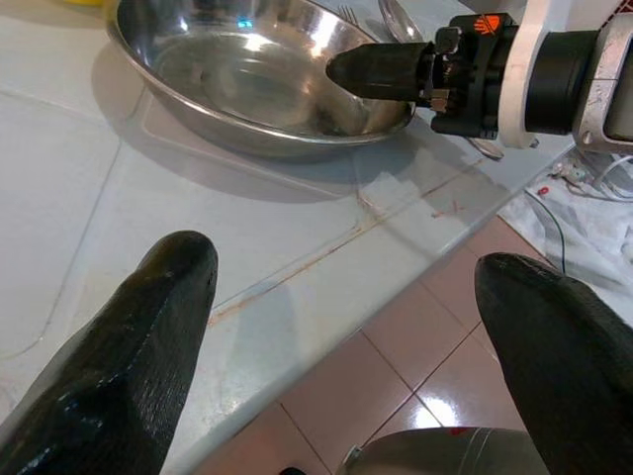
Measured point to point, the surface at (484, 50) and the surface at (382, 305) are 127 mm apart.
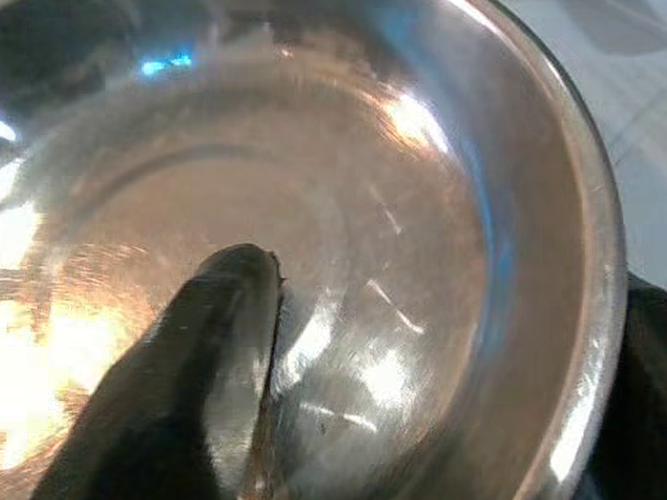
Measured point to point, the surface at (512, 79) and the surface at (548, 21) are 70 mm apart.
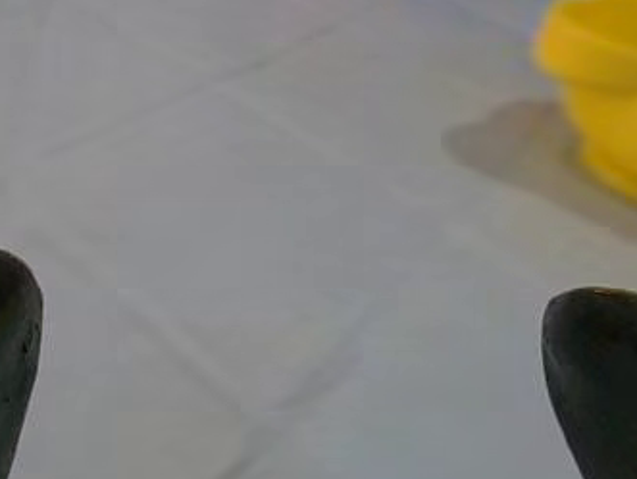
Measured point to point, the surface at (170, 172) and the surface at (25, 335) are 159 mm apart.
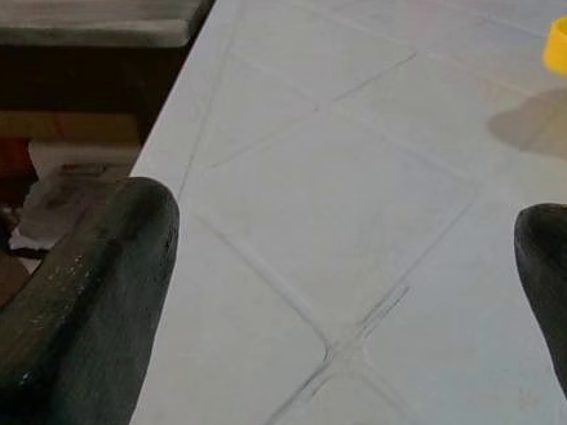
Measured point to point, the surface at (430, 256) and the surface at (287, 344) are 68 mm apart.
